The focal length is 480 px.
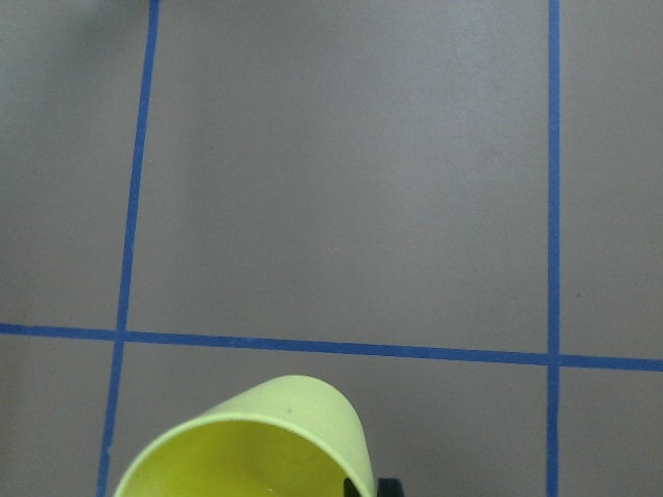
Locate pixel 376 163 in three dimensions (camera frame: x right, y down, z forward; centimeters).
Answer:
(4.2, -7.9, 45.4)

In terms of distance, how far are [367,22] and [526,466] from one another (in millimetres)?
436

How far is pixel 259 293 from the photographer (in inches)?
17.48

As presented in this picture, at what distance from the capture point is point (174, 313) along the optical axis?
1.464ft

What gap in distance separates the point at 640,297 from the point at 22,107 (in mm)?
622

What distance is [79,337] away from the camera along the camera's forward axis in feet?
1.48

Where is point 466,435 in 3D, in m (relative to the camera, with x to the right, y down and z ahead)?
(0.116, 0.163, 0.411)

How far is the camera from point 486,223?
0.44m

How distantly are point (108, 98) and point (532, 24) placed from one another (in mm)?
427

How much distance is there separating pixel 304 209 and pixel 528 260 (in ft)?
0.69

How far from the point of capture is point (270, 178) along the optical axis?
1.508ft

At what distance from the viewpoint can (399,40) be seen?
47.0 cm

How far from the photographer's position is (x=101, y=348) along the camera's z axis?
447 mm

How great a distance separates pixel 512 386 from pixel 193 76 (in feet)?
1.38

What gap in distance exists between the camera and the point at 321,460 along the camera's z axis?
0.685 ft

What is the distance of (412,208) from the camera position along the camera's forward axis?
44.4cm

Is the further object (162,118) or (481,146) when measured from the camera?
(162,118)

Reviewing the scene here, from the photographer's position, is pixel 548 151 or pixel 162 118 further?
pixel 162 118

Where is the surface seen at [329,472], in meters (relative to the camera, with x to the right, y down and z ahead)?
(-0.001, 0.098, 0.208)

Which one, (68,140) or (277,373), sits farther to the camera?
(68,140)

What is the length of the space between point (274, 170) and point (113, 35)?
0.742ft
